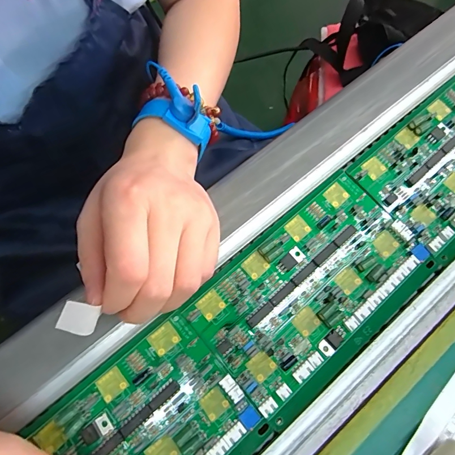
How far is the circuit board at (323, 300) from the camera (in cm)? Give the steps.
Endpoints: (239, 385), (401, 222)
Actual size ≈ 15.6 cm
Size in the image = √((401 − 239)² + (385 − 222)²) = 230 px
Focal length ≈ 340 px
Distance from the camera = focal length × actual size ÷ size in the image = 340 × 15.6 ÷ 230 = 23.1 cm
